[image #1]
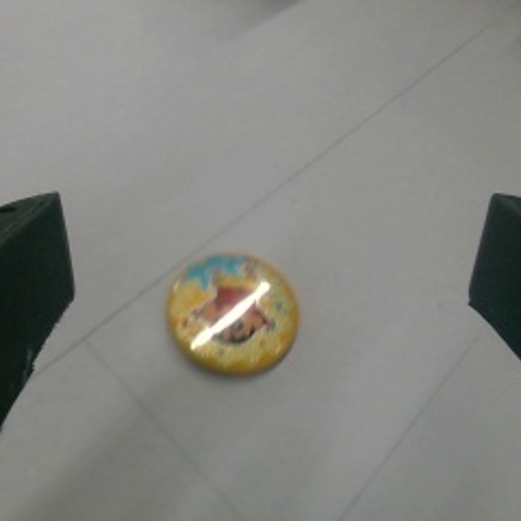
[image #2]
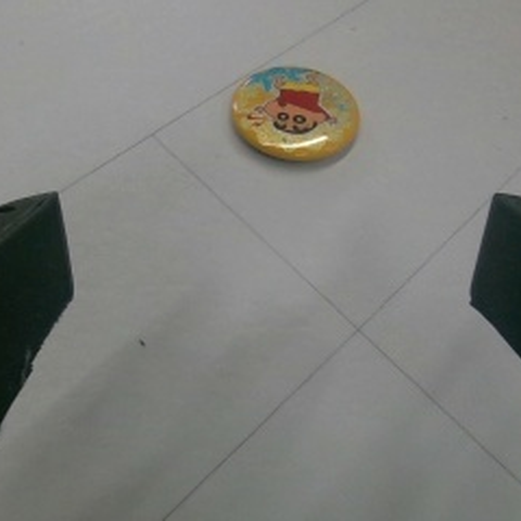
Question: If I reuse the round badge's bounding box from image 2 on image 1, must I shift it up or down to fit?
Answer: down

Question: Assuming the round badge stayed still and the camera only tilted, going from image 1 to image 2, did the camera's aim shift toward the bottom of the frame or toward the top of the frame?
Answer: toward the bottom of the frame

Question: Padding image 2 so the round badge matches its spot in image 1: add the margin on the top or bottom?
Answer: top

